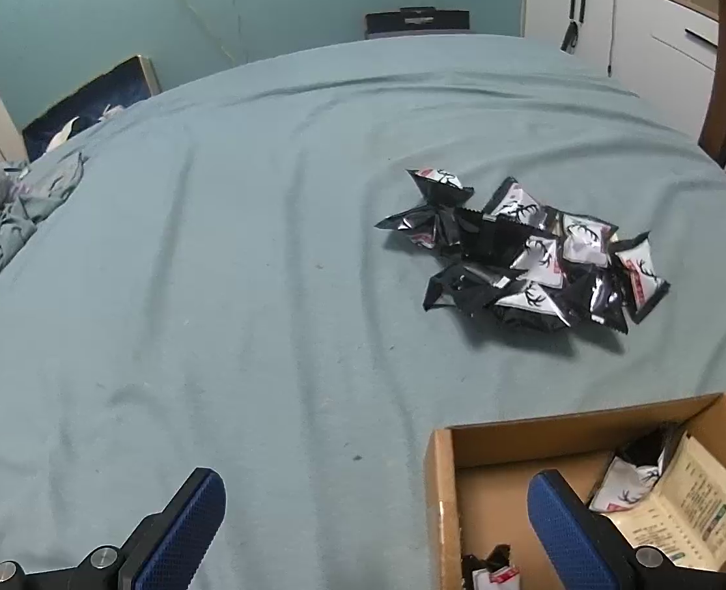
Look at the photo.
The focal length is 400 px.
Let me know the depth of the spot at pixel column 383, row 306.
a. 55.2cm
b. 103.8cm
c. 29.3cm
c
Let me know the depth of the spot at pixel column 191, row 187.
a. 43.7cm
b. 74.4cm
a
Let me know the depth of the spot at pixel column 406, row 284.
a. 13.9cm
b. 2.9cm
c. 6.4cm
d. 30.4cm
d
